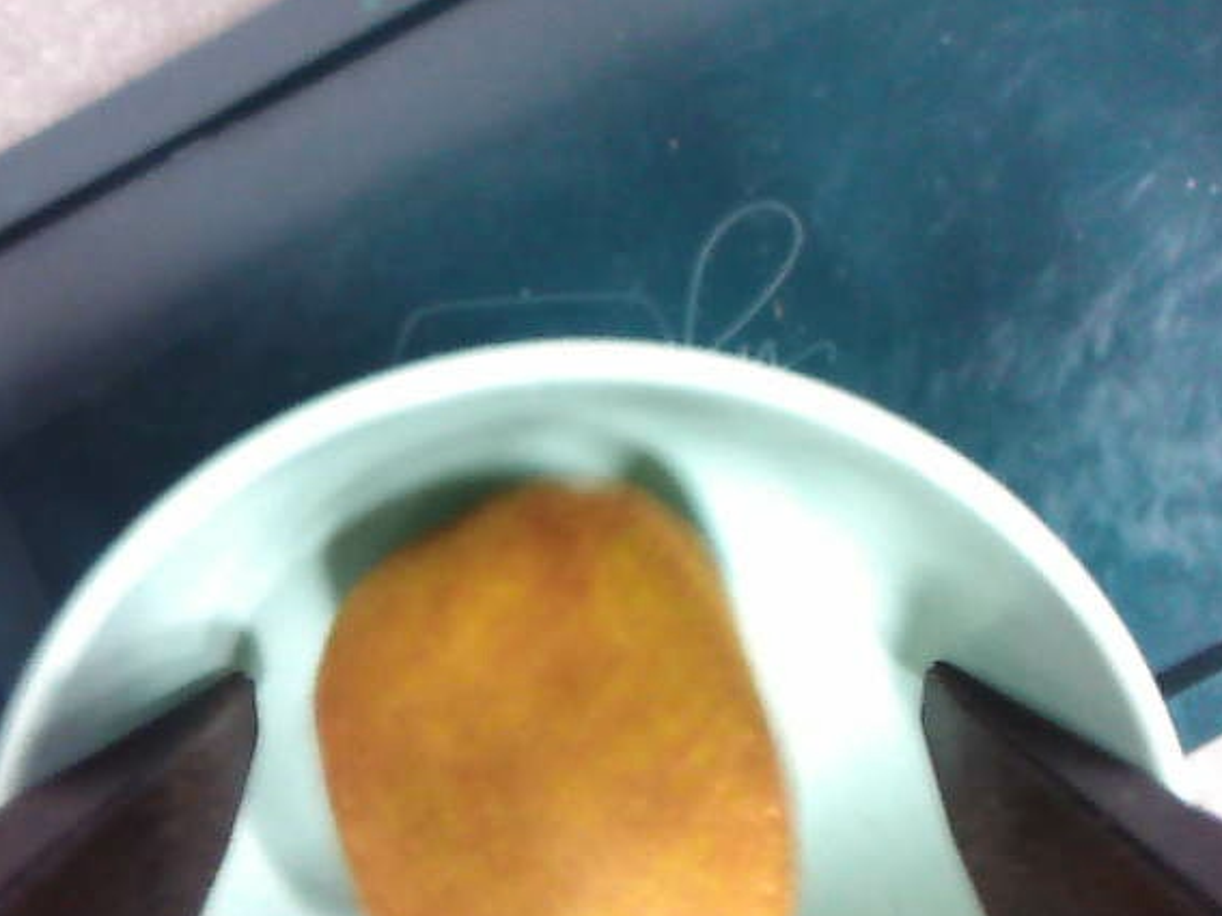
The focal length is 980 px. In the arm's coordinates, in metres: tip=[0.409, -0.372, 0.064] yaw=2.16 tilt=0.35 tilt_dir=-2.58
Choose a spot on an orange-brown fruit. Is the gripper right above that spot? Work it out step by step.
Orange-brown fruit: at (546, 770)
Where the gripper would land: (602, 695)
Error right in the picture ≈ -0.007 m
Error up in the picture ≈ -0.003 m
Picture right, in the arm's axes = (cos(yaw), sin(yaw)) = (cos(2.16), sin(2.16)) = (-0.556, 0.831)
Picture up, in the arm's axes = (-sin(yaw), cos(yaw)) = (-0.831, -0.556)
Move = error right * picture right + error up * picture up = -0.007 * (-0.556, 0.831) + (-0.003) * (-0.831, -0.556) = (0.006, -0.004) m
New position = tip + move = (0.409, -0.372) + (0.006, -0.004) = (0.415, -0.376) m
Length of the move = sqrt(0.006^2 + (-0.004)^2) = 0.007 m
Lined up (within 0.02 m)? 0.007 < 0.02, so yes
